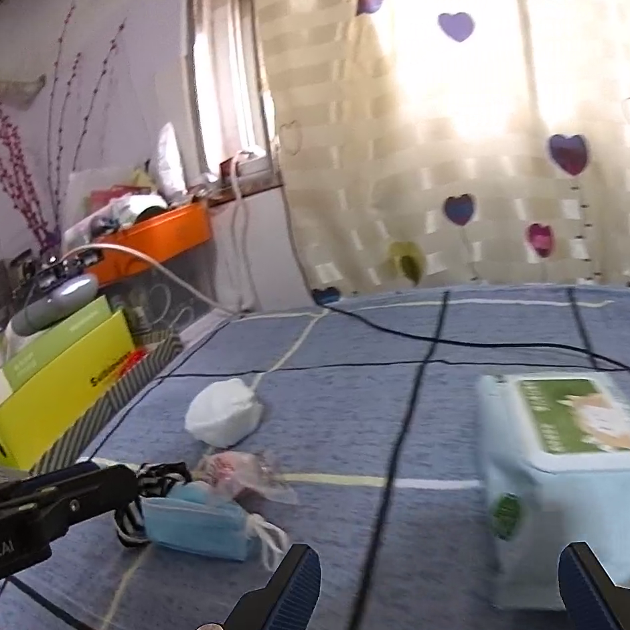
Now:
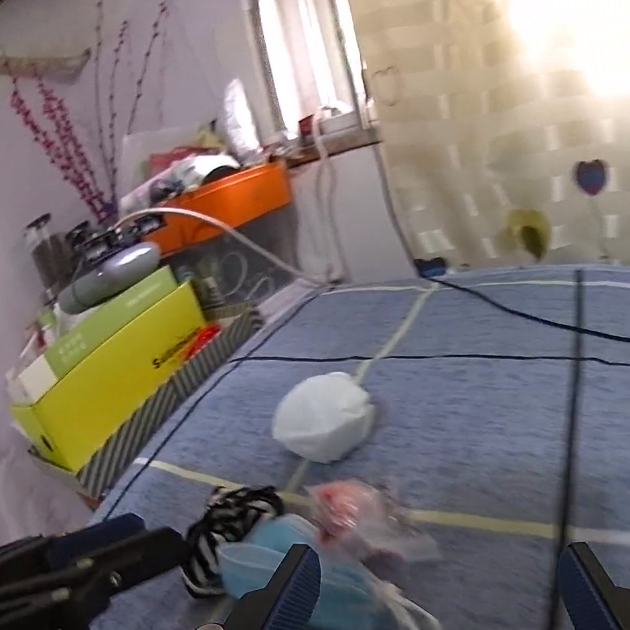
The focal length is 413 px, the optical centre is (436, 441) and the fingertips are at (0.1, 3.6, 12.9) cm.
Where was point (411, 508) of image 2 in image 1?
[282, 473]
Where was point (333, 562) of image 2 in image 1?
[218, 501]
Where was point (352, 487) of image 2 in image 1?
[236, 453]
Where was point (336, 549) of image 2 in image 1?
[220, 490]
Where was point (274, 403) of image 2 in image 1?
[187, 406]
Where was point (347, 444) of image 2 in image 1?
[240, 433]
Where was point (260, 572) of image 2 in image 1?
[171, 513]
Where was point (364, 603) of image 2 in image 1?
[239, 530]
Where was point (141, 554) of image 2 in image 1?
[98, 485]
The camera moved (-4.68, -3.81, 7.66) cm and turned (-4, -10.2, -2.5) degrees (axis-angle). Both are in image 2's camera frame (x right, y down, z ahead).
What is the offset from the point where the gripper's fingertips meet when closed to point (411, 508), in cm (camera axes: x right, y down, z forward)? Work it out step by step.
Match in image 1: (282, 473)
Lens distortion: small
Corrected for the turn = (282, 473) rotated by (4, 10.2, 2.5) degrees = (361, 438)
Disparity in y = 438 − 508 = -70 px
Pixels from centre = 438 − 441 = -3 px
Depth = (focal length × move down − pixels from centre × move ahead) ÷ disparity = (413 × (-3.81) − (-3) × 7.66) ÷ (-70) = (-1573.53 − (-22.98)) ÷ (-70) = -1550.55 ÷ (-70) = 22.2 cm
Right of the camera = (x − centre x) × depth ÷ focal length = (411 − 436) × 22.2 ÷ 413 = -1.3 cm
Down from the camera = (y − centre y) × depth ÷ focal length = (508 − 441) × 22.2 ÷ 413 = 3.6 cm
From the fingertips = (right, down, depth) − fingertips = (-1.3, 3.6, 22.2) − (0.1, 3.6, 12.9) = (-1.4, 0.0, 9.3) cm
Between the fingers? no
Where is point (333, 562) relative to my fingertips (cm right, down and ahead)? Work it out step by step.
Match in image 1: (218, 501)
Lens distortion: large, but it has little effect on this depth
Corrected for the turn = (218, 501) rotated by (4, 10.2, 2.5) degrees = (304, 461)
Disparity in y = 461 − 562 = -101 px
Pixels from centre = 461 − 441 = 20 px
Depth = (focal length × move down − pixels from centre × move ahead) ÷ disparity = (413 × (-3.81) − 20 × 7.66) ÷ (-101) = (-1573.53 − 153.2) ÷ (-101) = -1726.73 ÷ (-101) = 17.1 cm
Right of the camera ≈ -4.5 cm
Down from the camera ≈ 5.3 cm
From the fingertips = (right, down, depth) − fingertips = (-4.5, 5.3, 17.1) − (0.1, 3.6, 12.9) = (-4.6, 1.7, 4.2) cm
Between the fingers? no
